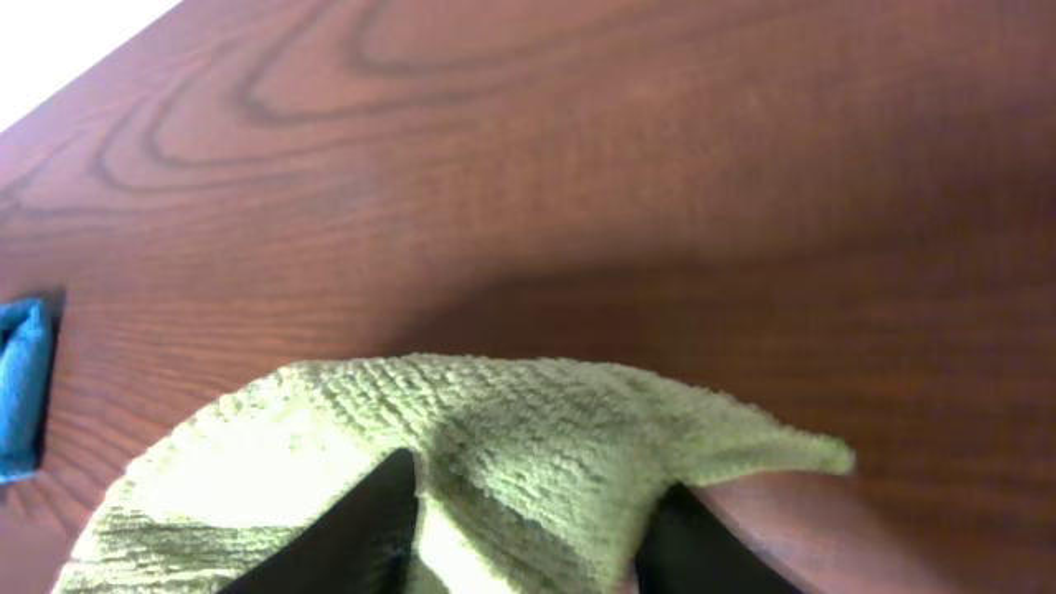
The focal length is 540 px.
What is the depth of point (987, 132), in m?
0.11
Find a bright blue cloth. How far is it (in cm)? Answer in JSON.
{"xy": [27, 339], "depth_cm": 36.7}
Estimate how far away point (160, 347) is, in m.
0.29
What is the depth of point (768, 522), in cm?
11.8
